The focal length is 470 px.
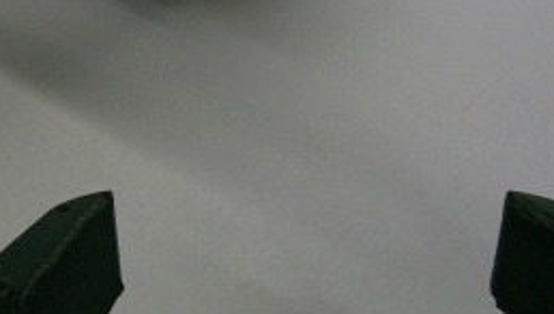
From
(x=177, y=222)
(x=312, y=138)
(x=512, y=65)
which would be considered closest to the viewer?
(x=177, y=222)

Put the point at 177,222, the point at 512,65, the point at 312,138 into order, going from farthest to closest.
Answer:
the point at 512,65
the point at 312,138
the point at 177,222

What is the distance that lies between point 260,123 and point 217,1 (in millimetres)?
88

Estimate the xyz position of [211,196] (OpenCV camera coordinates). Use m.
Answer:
(-0.023, 0.014, 0.165)

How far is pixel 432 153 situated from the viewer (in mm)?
183

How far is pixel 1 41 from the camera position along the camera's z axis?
212mm

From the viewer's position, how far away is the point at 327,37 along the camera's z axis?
226 mm

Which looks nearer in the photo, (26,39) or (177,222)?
(177,222)

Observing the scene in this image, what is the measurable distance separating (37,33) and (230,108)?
0.103 meters

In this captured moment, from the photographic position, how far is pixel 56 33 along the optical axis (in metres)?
0.218

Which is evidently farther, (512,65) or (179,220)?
(512,65)

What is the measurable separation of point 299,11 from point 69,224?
0.616 feet

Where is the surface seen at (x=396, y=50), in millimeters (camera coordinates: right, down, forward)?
(55, -49, 223)

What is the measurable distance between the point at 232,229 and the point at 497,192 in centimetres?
9.7

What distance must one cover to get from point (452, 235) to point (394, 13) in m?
0.129

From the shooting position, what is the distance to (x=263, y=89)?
201mm

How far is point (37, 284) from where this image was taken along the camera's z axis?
0.208 ft

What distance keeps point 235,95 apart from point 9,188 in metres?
0.093

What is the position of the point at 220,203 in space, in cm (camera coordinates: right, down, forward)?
(-2.0, 1.6, 16.3)

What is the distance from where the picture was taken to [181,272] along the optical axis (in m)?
0.146

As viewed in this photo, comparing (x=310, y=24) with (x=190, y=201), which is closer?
(x=190, y=201)

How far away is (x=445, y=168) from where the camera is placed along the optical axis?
0.178m

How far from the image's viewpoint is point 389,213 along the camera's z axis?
0.538 feet
